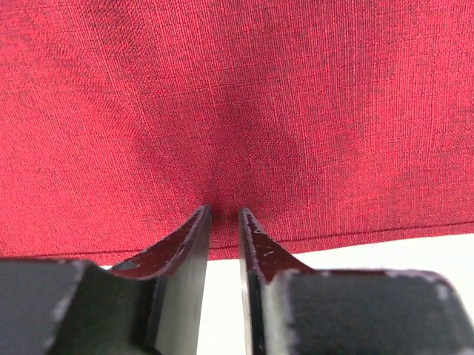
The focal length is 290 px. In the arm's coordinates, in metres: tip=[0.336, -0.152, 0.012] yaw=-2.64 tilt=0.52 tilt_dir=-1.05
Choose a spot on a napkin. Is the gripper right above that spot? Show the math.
Napkin: at (237, 110)
Where the gripper would land: (224, 212)
Error right in the picture ≈ 0.006 m
Error up in the picture ≈ 0.052 m
Picture right, in the arm's axes = (cos(yaw), sin(yaw)) = (cos(-2.64), sin(-2.64)) = (-0.877, -0.481)
Picture up, in the arm's axes = (-sin(yaw), cos(yaw)) = (0.481, -0.877)
Move = error right × picture right + error up × picture up = 0.006 × (-0.877, -0.481) + 0.052 × (0.481, -0.877) = (0.020, -0.048) m
Target = tip + move = (0.336, -0.152) + (0.020, -0.048) = (0.356, -0.200) m
Length of the move = √(0.020² + (-0.048)²) = 0.052 m
Lined up (within 0.02 m)? 0.052 ≥ 0.02, so no
